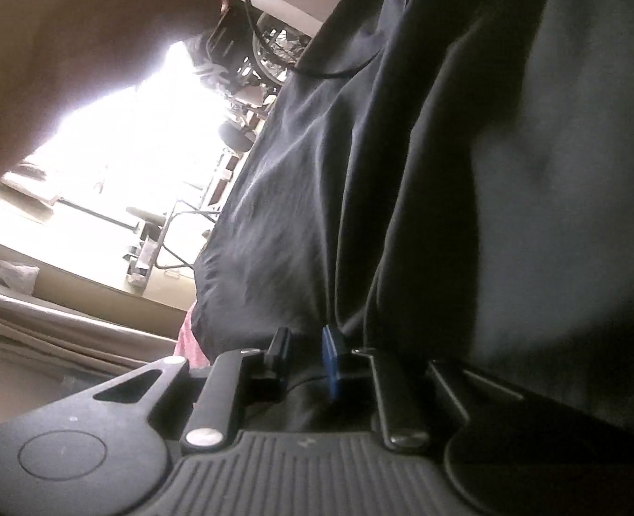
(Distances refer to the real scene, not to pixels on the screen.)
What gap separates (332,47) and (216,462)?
253mm

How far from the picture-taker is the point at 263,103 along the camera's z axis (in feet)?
5.183

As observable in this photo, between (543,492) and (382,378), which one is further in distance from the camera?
(382,378)

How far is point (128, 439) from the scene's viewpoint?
52mm

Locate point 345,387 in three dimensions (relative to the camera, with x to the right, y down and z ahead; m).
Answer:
(0.008, 0.038, 0.097)

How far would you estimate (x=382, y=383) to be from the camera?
81mm

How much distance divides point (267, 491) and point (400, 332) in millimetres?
82

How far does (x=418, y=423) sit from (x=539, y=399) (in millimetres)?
30

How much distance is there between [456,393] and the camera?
72 millimetres

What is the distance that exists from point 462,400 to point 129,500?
0.069m

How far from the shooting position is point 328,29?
217 mm

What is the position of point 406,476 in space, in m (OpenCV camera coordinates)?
(0.015, 0.036, 0.048)

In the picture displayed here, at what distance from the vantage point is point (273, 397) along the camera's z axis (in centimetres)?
9.6

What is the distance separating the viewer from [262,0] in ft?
3.076

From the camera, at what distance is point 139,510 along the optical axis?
37 mm

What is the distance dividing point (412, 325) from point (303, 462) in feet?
0.246

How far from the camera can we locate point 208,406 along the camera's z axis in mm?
69

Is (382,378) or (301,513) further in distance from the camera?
(382,378)

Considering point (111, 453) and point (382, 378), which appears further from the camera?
point (382, 378)

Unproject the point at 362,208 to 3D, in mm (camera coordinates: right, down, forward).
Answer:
(19, -21, 147)

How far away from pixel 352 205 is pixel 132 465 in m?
0.126
